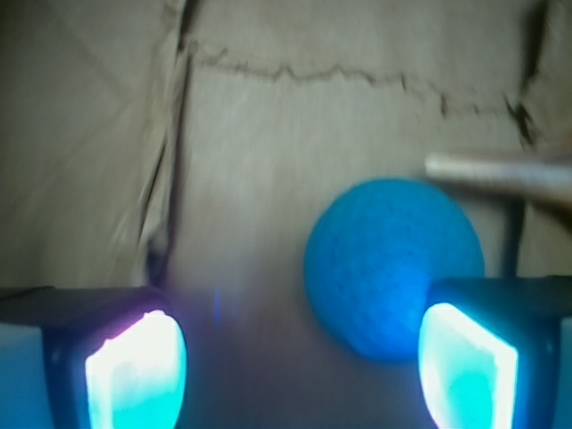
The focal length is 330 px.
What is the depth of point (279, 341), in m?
0.089
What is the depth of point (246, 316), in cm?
8.8
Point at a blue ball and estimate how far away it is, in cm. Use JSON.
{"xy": [392, 234], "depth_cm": 7.5}
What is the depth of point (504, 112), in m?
0.096
